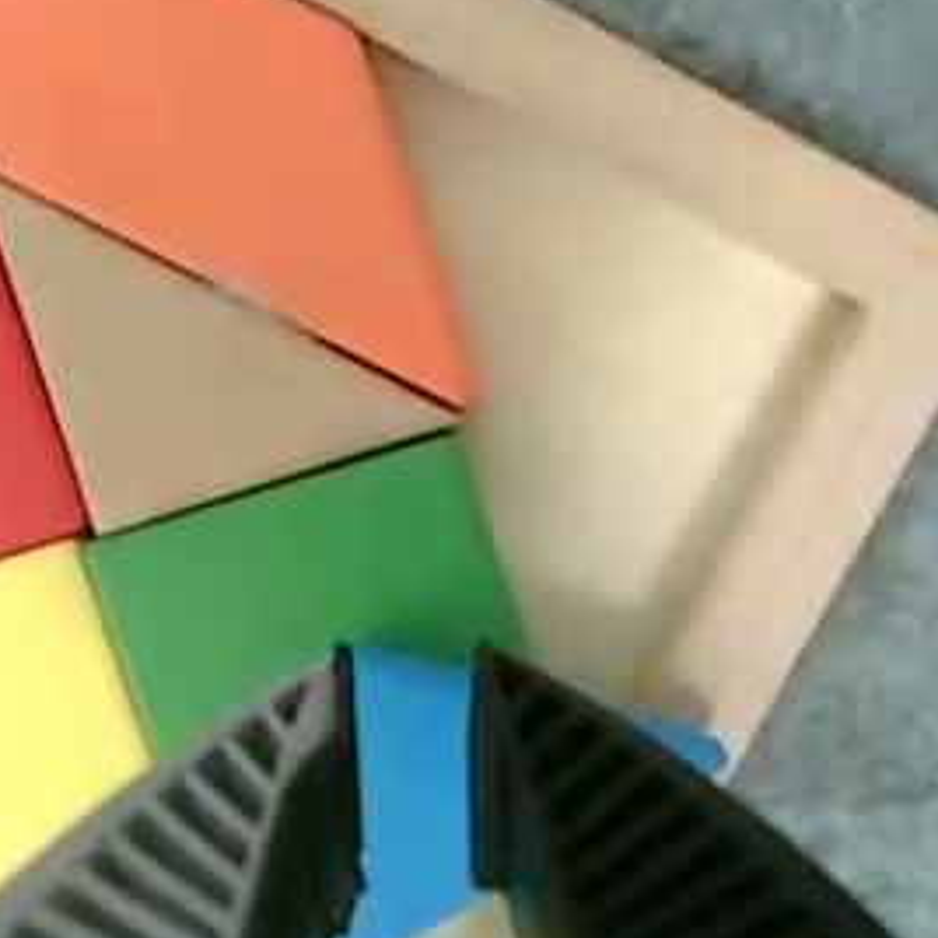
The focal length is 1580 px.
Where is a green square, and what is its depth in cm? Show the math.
Location: (323, 579)
Endpoints: (118, 649), (485, 533)
Apparent span = √((485 − 118)² + (649 − 533)²) = 385 px
True span ≈ 3.5 cm
Distance from the camera = focal length × true span / apparent span = 1580 × 3.5 / 385 = 14.4 cm
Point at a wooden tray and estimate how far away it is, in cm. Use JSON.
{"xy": [932, 302], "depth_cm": 13.6}
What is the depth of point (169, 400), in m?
0.140
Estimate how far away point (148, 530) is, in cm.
14.1
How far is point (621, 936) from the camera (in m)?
0.096
